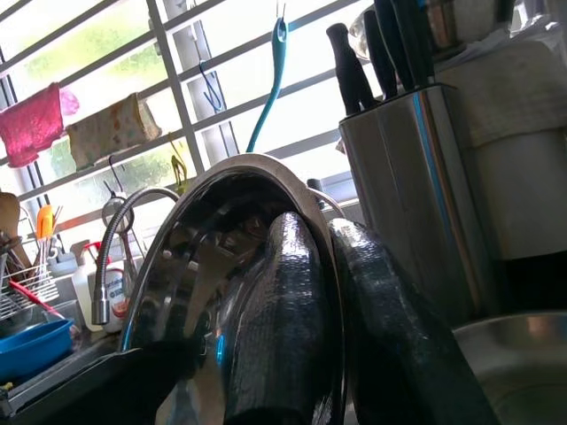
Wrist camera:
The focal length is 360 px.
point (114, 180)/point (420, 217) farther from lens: point (114, 180)
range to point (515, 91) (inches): 15
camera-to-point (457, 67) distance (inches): 16
